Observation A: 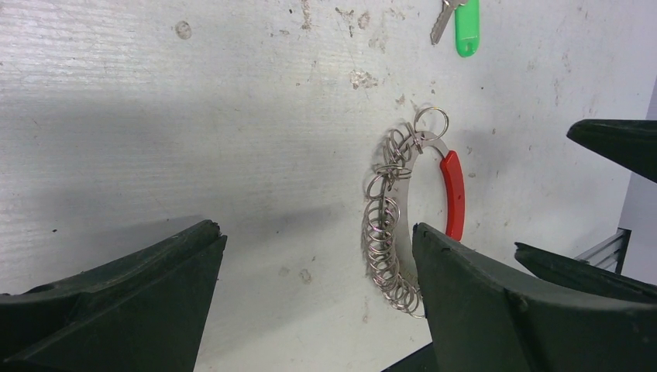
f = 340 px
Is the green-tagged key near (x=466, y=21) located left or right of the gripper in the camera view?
Right
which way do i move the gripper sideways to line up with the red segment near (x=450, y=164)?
Right
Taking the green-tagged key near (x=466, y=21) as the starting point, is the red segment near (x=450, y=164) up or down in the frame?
Down
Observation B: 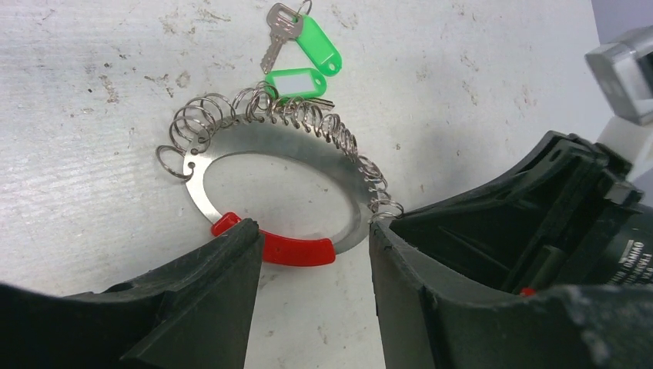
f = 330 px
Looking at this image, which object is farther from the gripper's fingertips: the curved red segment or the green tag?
The green tag
